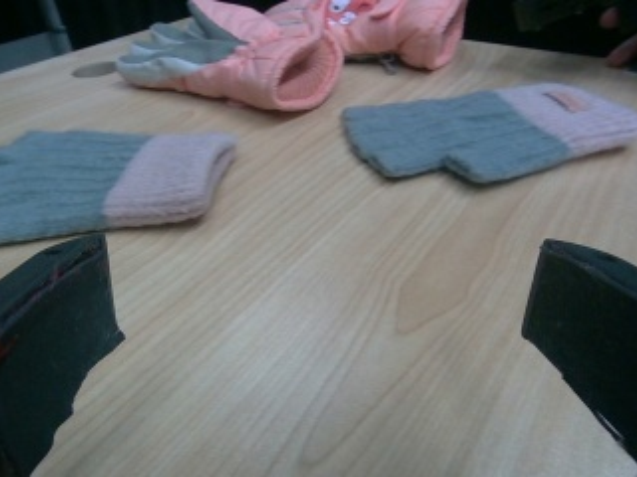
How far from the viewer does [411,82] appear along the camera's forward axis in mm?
358

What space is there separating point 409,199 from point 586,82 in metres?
0.23

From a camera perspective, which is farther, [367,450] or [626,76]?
[626,76]

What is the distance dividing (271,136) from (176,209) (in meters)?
0.10

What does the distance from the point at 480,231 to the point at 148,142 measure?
191 millimetres

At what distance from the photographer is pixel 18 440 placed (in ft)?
0.19

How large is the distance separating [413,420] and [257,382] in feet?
0.16

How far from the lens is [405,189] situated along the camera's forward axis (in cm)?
23.4

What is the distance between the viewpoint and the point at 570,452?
128 millimetres

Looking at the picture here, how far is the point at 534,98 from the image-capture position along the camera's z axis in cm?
28.7

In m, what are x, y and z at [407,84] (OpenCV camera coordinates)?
(0.070, -0.124, 0.355)

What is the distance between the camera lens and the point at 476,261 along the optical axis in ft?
0.63

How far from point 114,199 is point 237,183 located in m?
0.07

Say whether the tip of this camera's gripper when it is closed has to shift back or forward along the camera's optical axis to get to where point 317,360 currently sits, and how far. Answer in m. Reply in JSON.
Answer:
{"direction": "forward", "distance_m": 0.036}

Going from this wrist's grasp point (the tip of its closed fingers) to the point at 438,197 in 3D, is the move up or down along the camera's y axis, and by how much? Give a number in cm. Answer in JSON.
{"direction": "up", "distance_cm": 2.9}

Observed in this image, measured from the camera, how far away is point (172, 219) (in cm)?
20.7

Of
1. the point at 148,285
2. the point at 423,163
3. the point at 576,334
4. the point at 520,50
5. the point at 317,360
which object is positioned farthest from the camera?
the point at 520,50

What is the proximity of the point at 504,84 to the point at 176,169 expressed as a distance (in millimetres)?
268

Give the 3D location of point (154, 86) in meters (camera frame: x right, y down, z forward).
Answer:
(-0.138, -0.128, 0.350)

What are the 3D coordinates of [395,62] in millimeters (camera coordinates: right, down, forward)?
(68, -157, 393)

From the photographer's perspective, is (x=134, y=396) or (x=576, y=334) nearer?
(x=576, y=334)

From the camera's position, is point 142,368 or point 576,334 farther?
point 142,368

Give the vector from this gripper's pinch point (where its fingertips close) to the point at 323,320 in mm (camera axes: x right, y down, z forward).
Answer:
(3, 24, 50)

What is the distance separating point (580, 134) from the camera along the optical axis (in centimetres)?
25.4

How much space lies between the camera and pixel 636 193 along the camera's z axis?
0.757 ft

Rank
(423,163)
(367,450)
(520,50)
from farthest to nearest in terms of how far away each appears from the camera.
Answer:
(520,50) → (423,163) → (367,450)

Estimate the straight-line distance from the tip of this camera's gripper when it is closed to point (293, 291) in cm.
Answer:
6.4
